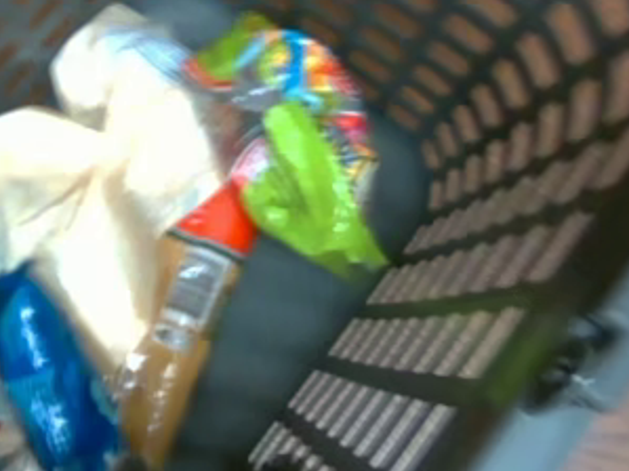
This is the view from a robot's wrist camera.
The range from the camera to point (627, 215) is 19.7 centimeters.
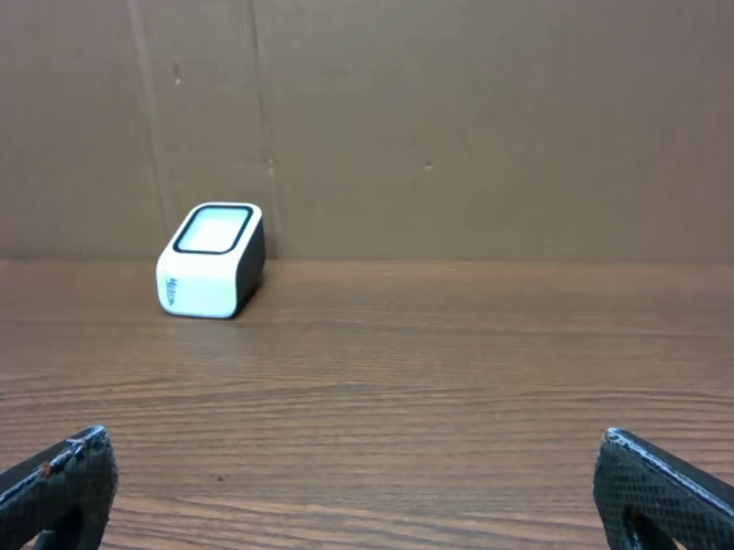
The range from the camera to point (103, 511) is 9.0 centimeters.
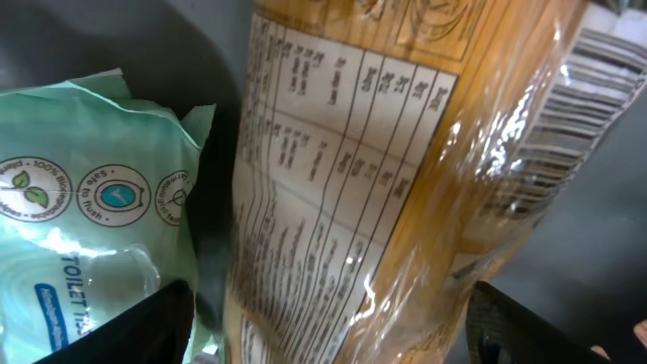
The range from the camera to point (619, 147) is 9.0 centimeters.
